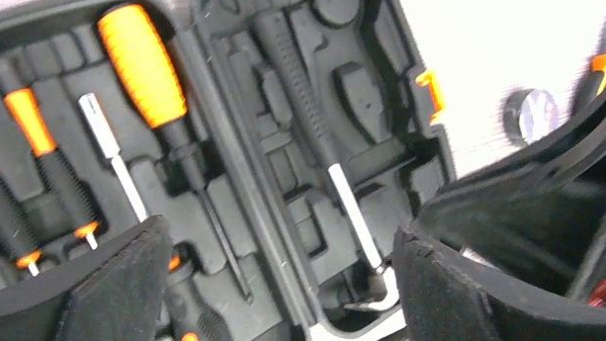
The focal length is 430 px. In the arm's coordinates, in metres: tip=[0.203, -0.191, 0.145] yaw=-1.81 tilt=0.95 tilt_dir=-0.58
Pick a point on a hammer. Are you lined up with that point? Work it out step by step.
Hammer: at (306, 109)
Going straight down, the gripper lands at: (200, 209)
Gap right in the image ≈ 0.067 m
Gap up in the image ≈ 0.063 m
Image right, in the arm's axes = (cos(yaw), sin(yaw)) = (cos(-1.81), sin(-1.81)) = (-0.237, -0.972)
Image up, in the arm's axes = (-sin(yaw), cos(yaw)) = (0.972, -0.237)
Move = gap right * image right + gap up * image up = 0.067 * (-0.237, -0.972) + 0.063 * (0.972, -0.237) = (0.045, -0.080) m
New position = tip + move = (0.203, -0.191) + (0.045, -0.080) = (0.248, -0.271) m
Distance to move = sqrt(0.045^2 + (-0.080)^2) = 0.092 m
Lined up (within 0.02 m)? 0.092 >= 0.02, so no
